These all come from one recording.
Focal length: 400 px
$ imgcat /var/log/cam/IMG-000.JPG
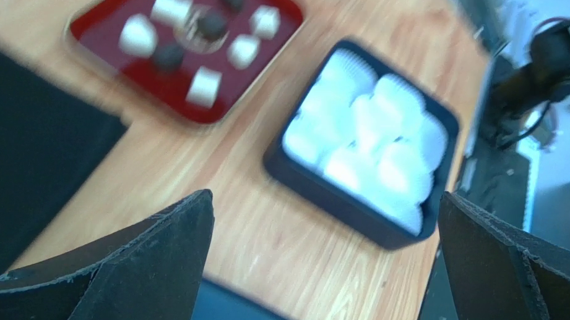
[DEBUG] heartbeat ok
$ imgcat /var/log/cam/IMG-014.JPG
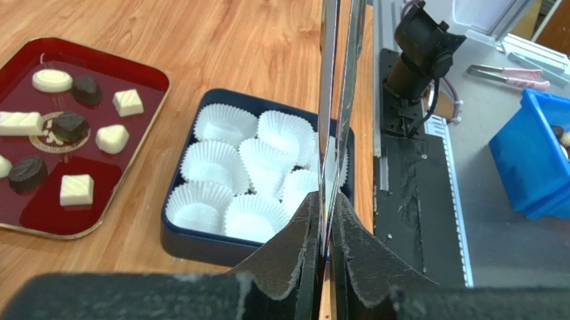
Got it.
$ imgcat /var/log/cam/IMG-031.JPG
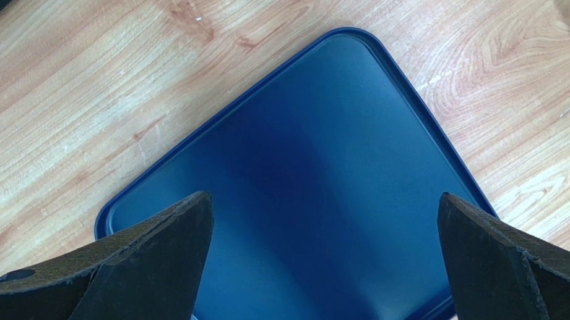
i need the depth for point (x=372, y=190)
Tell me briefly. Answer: The camera is 23.4 cm from point (x=372, y=190).
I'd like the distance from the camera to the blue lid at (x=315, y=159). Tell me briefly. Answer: It's 22.8 cm away.
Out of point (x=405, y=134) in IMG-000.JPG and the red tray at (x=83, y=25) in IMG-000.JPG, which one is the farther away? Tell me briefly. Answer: It would be point (x=405, y=134) in IMG-000.JPG.
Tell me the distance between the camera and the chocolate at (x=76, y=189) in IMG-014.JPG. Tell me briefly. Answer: I'd say 40.3 cm.
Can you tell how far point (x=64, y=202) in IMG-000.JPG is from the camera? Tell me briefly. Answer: I'd estimate 33.3 cm.
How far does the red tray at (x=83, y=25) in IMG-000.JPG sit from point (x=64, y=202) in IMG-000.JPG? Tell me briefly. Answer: Roughly 17.5 cm in a straight line.
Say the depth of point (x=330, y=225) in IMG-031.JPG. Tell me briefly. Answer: About 23.9 cm.
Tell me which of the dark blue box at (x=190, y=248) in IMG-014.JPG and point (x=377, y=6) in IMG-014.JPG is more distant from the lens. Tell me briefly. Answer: Point (x=377, y=6) in IMG-014.JPG is further away.
